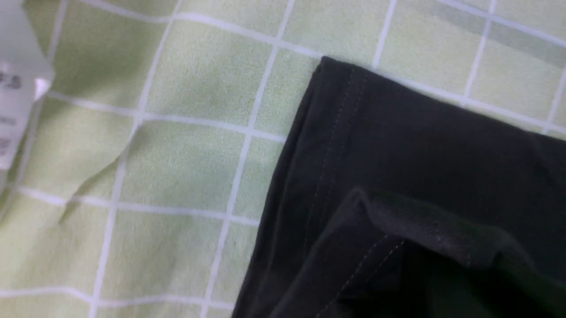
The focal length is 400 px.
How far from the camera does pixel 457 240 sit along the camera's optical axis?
87 millimetres

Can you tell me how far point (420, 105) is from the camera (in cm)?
18.6

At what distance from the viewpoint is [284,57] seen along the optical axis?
171mm

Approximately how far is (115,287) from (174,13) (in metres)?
0.111

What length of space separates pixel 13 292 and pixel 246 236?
9.4 cm

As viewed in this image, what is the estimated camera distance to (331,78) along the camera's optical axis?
176 mm

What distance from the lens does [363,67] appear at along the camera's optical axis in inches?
7.01

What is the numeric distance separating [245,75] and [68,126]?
0.241ft

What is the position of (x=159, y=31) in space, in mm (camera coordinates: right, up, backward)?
(-50, 53, -159)

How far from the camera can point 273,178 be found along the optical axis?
0.178 metres

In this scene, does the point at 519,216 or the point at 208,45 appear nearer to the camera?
the point at 208,45

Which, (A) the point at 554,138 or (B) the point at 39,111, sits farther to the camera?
(A) the point at 554,138

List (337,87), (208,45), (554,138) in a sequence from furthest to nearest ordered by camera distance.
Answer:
(554,138)
(337,87)
(208,45)

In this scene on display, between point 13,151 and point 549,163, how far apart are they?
0.729 ft

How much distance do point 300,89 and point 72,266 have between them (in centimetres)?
11.8

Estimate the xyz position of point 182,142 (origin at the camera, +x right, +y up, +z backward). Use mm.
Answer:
(-41, 9, -163)

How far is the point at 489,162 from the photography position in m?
0.193

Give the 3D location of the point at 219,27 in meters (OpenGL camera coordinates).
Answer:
(-0.025, 0.053, -0.156)

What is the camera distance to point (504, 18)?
19.0 centimetres

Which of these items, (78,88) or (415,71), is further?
(415,71)

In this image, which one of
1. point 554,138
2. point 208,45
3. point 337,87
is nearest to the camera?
point 208,45

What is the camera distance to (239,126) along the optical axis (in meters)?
0.171

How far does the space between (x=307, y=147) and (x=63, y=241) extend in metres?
0.106
